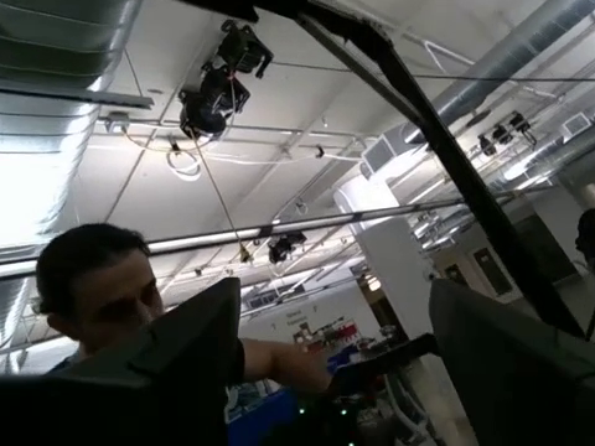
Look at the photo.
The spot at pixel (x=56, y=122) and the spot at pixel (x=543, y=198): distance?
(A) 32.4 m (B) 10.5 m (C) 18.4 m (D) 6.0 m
D
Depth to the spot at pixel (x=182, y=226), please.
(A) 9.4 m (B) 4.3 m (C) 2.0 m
B
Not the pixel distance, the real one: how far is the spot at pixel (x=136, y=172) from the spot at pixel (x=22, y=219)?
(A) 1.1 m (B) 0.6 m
A
